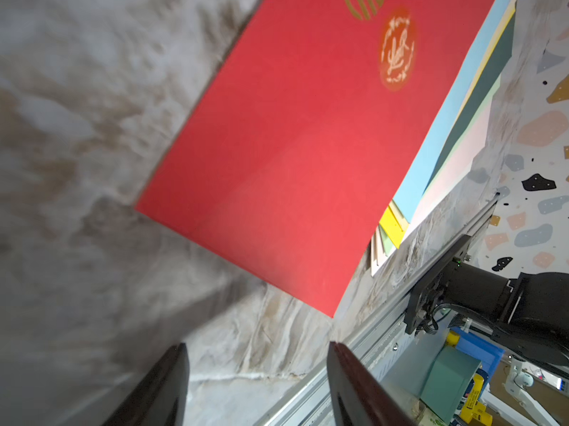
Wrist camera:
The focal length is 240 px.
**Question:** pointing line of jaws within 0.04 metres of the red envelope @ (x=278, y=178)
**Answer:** no

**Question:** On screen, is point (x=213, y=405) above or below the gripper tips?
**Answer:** below

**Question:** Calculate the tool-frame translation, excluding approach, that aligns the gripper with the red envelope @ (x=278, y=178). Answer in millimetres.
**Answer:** 8 millimetres right and 59 millimetres up

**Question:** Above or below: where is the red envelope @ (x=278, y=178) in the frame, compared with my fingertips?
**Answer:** above

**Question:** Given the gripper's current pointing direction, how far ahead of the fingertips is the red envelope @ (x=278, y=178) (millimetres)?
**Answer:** approx. 29 millimetres

